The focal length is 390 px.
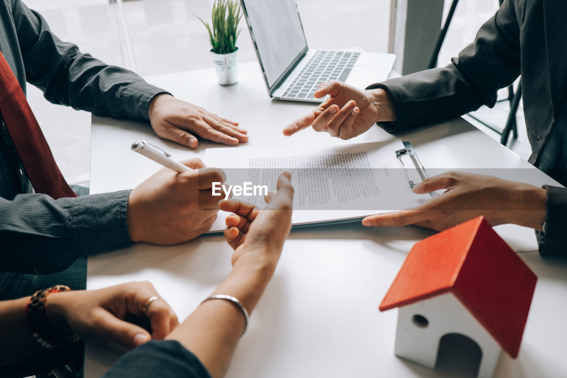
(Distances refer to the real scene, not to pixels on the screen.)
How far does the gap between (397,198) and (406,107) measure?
327mm

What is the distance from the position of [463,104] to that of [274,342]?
0.75 metres

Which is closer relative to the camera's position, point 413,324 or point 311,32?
point 413,324

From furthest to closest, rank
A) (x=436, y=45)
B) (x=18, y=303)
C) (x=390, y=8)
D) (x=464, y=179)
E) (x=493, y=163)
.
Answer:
(x=390, y=8)
(x=436, y=45)
(x=493, y=163)
(x=464, y=179)
(x=18, y=303)

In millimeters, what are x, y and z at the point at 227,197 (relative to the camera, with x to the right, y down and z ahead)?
(-94, 15, 649)

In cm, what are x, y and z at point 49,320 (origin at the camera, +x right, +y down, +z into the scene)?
(-32, 18, 52)

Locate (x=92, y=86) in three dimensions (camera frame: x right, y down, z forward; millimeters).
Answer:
(-498, -267, 1004)

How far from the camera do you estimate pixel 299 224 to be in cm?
61

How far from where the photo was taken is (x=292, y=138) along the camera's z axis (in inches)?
34.8

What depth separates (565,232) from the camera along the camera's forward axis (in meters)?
0.54

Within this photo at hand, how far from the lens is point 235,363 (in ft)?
1.43

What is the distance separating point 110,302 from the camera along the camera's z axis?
1.58 feet

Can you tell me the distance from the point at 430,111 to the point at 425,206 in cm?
38

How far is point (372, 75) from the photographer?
45.7 inches

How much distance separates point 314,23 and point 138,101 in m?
3.31

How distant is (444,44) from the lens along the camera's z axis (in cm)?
233

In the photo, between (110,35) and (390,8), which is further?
(110,35)

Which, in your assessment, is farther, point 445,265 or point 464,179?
point 464,179

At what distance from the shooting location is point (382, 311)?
0.45m

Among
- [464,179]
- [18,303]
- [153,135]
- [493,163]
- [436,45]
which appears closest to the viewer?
[18,303]

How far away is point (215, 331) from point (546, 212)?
494mm

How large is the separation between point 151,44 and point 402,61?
8.50 feet

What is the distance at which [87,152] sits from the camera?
2.44m
